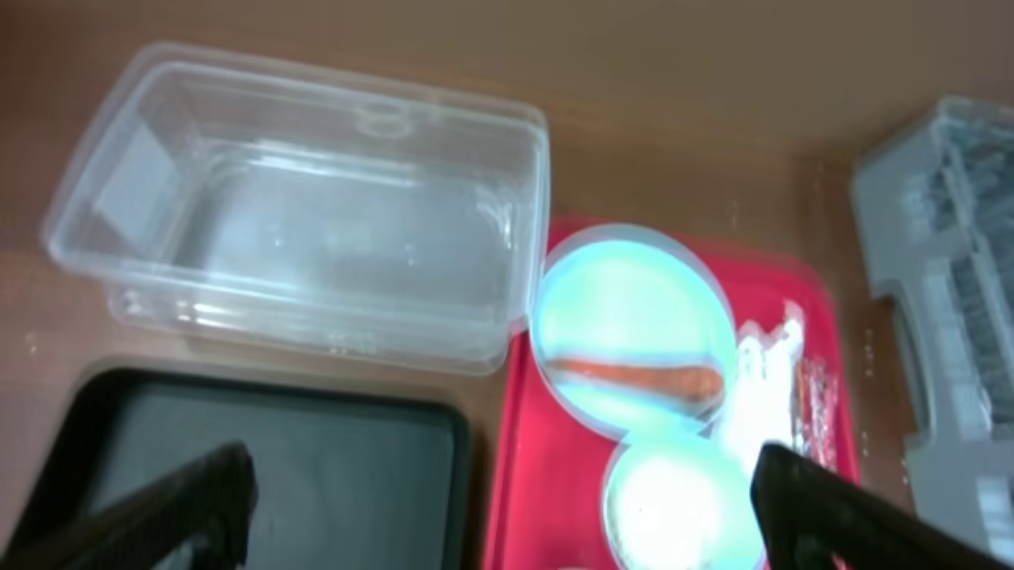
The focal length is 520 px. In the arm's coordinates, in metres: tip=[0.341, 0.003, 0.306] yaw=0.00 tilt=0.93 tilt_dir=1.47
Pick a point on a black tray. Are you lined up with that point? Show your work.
Black tray: pixel (360, 456)
Going straight down, the gripper lands at: (446, 526)
Offset right in the image ≈ -0.068 m
Offset up in the image ≈ 0.047 m
Image right, in the arm's axes = (cos(yaw), sin(yaw)) = (cos(0.00), sin(0.00)) = (1.000, 0.000)
Image up, in the arm's axes = (-sin(yaw), cos(yaw)) = (0.000, 1.000)
Move = offset right × image right + offset up × image up = -0.068 × (1.000, 0.000) + 0.047 × (0.000, 1.000) = (-0.068, 0.047) m
New position = tip + move = (0.341, 0.003) + (-0.068, 0.047) = (0.273, 0.050) m
Distance to move = √((-0.068)² + 0.047²) = 0.083 m
Lined up (within 0.02 m)? 0.083 ≥ 0.02, so no
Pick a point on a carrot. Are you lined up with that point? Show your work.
Carrot: pixel (691, 382)
Going straight down, the gripper lands at: (446, 526)
Offset right in the image ≈ 0.185 m
Offset up in the image ≈ 0.106 m
Image right, in the arm's axes = (cos(yaw), sin(yaw)) = (cos(0.00), sin(0.00)) = (1.000, 0.000)
Image up, in the arm's axes = (-sin(yaw), cos(yaw)) = (0.000, 1.000)
Move = offset right × image right + offset up × image up = 0.185 × (1.000, 0.000) + 0.106 × (0.000, 1.000) = (0.185, 0.106) m
New position = tip + move = (0.341, 0.003) + (0.185, 0.106) = (0.526, 0.109) m
Distance to move = √(0.185² + 0.106²) = 0.213 m
Lined up (within 0.02 m)? 0.213 ≥ 0.02, so no
